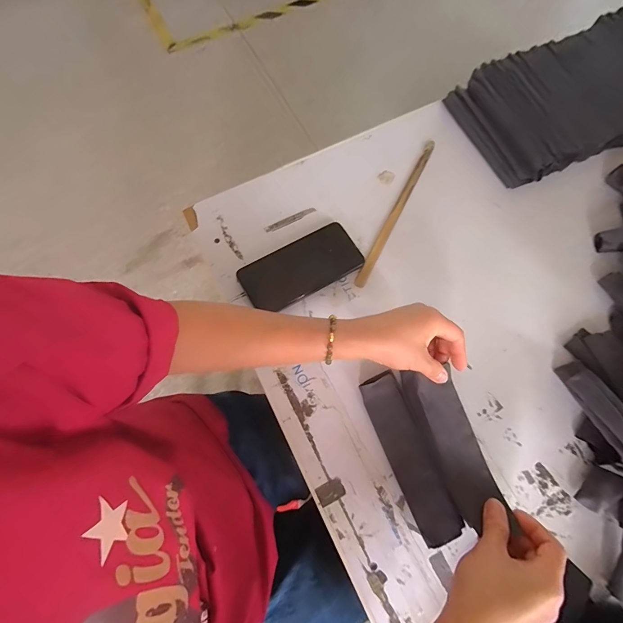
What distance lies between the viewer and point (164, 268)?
1.344m

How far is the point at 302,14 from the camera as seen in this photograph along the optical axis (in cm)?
172.1

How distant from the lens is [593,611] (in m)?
0.356

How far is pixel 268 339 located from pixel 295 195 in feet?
0.848

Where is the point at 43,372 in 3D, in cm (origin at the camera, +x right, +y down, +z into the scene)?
(-16.0, 3.6, 20.8)

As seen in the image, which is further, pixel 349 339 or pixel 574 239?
pixel 574 239

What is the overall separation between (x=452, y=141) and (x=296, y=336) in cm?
42.5

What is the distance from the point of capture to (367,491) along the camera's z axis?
0.407m

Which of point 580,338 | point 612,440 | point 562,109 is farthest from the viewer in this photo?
point 562,109

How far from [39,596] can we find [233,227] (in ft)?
1.407

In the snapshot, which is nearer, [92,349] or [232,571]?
[92,349]

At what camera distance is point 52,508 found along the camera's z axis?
190 mm

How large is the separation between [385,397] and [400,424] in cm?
3.5

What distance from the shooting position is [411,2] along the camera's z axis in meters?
1.909

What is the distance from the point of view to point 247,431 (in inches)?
18.50

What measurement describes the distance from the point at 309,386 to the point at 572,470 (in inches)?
12.82

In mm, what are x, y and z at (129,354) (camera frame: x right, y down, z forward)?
(-148, 35, 284)

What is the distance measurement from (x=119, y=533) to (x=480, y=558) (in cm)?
29.9

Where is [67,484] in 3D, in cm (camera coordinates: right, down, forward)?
(-14.2, 10.1, 20.3)

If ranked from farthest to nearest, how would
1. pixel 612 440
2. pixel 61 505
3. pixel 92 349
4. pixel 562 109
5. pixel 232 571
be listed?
pixel 562 109
pixel 612 440
pixel 232 571
pixel 92 349
pixel 61 505

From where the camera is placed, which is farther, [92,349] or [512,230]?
[512,230]

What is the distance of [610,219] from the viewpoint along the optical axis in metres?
0.507

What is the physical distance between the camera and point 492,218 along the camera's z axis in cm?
50.0
